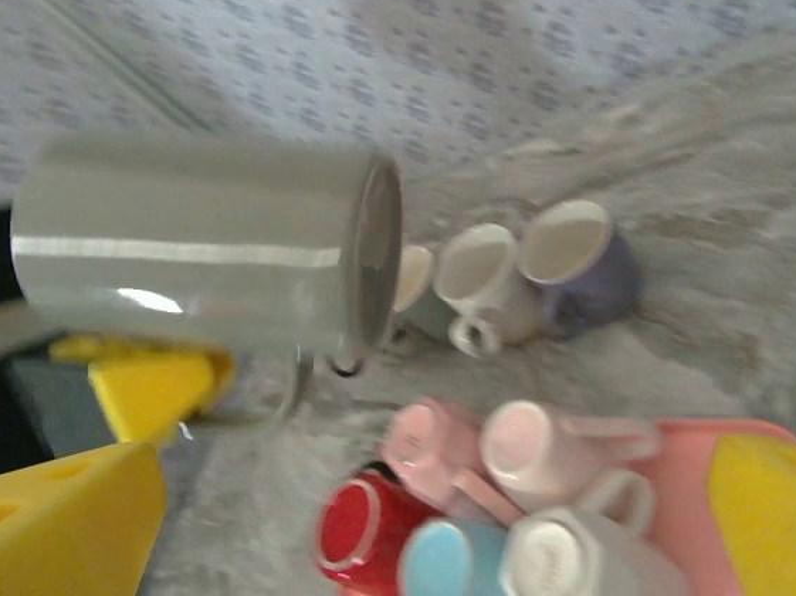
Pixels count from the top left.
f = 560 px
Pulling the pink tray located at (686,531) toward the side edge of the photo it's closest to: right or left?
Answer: right
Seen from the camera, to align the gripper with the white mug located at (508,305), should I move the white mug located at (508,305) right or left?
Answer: left
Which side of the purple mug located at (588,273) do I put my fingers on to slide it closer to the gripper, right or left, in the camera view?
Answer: right
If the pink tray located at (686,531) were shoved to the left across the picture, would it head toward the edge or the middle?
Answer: the middle
